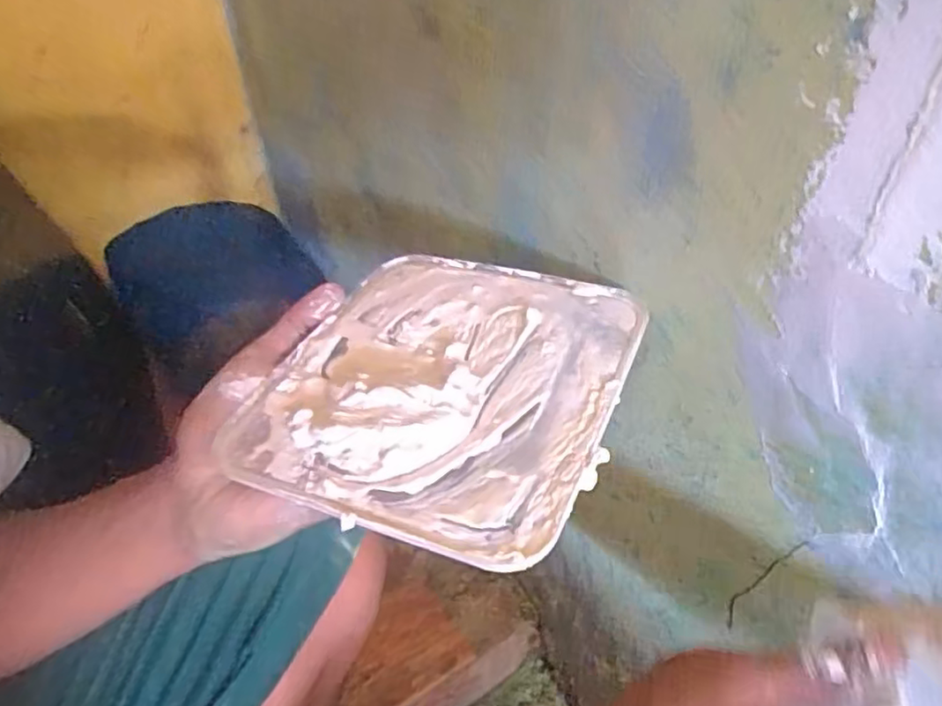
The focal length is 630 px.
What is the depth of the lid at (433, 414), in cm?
29.8
